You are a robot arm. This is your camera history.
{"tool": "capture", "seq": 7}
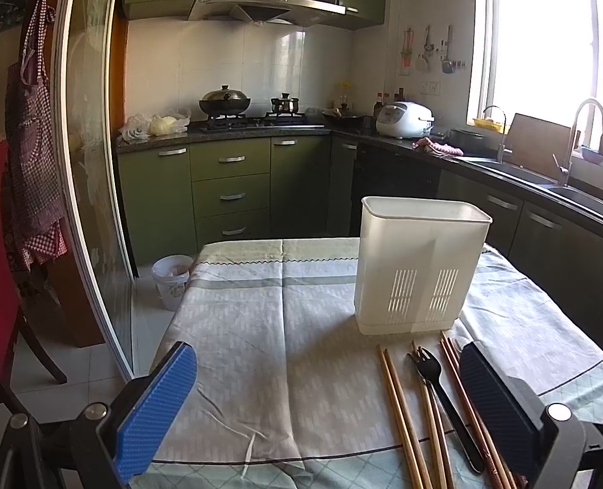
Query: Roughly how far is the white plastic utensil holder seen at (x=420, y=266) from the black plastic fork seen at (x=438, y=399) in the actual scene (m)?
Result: Approx. 0.15 m
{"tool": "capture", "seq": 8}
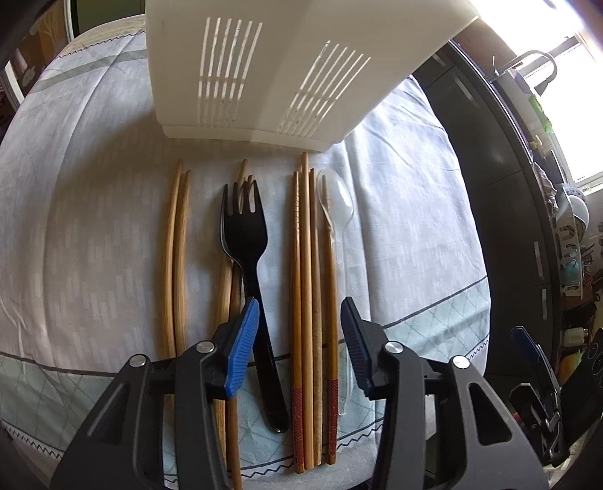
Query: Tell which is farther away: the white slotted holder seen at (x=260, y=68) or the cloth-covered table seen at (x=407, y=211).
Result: The cloth-covered table
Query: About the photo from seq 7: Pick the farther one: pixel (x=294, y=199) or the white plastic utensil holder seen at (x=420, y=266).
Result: Pixel (x=294, y=199)
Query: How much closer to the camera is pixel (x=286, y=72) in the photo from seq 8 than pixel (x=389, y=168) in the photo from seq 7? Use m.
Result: 1.37 m
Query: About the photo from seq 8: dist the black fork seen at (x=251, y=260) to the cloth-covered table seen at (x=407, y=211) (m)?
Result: Approx. 0.15 m
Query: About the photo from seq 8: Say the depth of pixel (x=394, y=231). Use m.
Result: Approx. 0.19 m
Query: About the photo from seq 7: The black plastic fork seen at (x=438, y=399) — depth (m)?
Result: Approx. 0.28 m
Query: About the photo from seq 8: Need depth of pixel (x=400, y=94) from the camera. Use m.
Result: Approx. 0.26 m
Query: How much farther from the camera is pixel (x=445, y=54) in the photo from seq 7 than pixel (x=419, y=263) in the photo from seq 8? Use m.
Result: 1.37 m
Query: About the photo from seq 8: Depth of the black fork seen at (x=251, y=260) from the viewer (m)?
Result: Approx. 0.13 m
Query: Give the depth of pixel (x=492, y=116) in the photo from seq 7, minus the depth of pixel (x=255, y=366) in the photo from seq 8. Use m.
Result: 1.35 m
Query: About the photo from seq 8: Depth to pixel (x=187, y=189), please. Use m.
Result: Approx. 0.13 m
